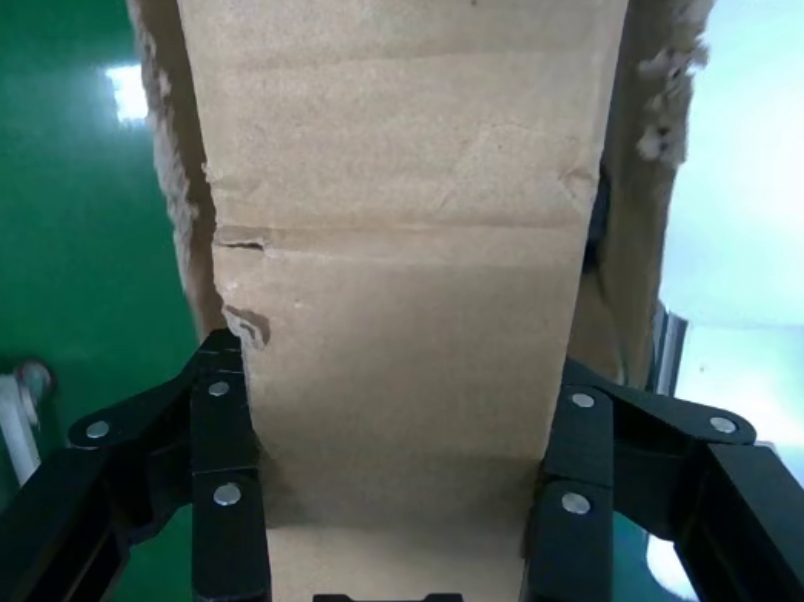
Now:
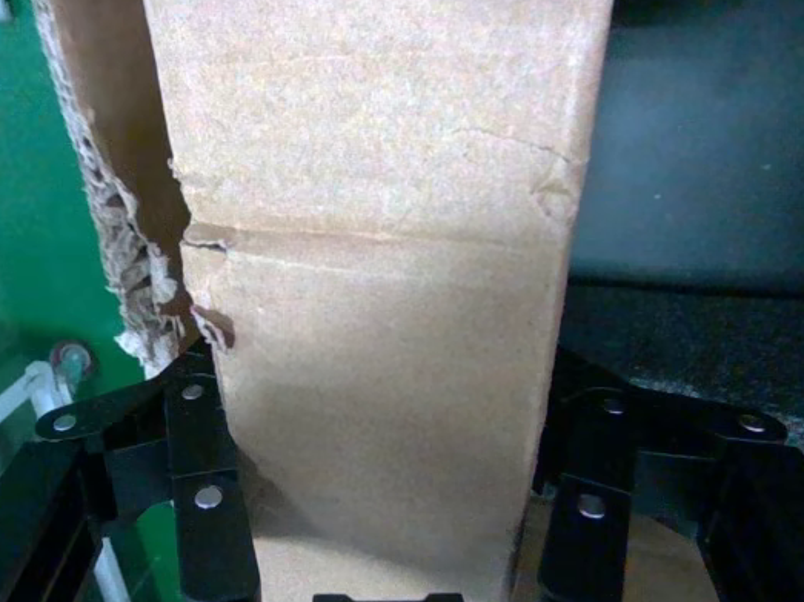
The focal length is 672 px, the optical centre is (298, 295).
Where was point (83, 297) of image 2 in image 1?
[38, 327]
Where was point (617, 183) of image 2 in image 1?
hidden
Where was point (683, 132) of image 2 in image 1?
hidden
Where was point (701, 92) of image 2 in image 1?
hidden
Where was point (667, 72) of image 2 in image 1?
hidden
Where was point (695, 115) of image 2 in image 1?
hidden
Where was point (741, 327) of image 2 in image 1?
hidden
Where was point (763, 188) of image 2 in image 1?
hidden
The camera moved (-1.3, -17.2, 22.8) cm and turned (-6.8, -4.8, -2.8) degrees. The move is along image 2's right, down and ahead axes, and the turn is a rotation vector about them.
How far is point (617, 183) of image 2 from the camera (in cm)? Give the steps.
In image 1: hidden, so can't triangulate
Estimated depth ≈ 32.9 cm
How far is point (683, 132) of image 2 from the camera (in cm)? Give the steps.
In image 1: hidden, so can't triangulate
Estimated depth ≈ 30.5 cm
